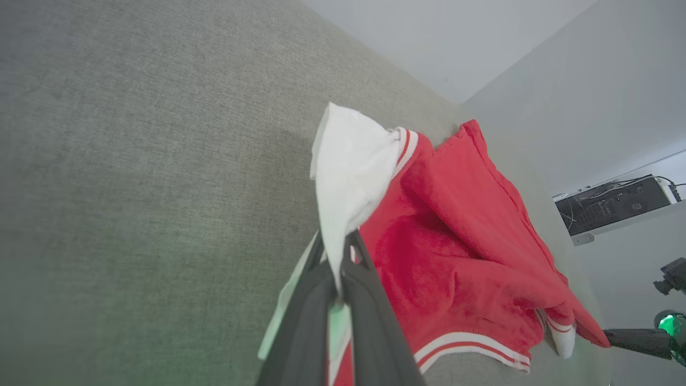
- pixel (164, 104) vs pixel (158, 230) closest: Pixel (158, 230)
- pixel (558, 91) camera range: 74 cm
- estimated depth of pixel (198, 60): 17 cm
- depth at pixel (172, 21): 18 cm
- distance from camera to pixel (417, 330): 17 cm
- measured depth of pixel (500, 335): 24 cm
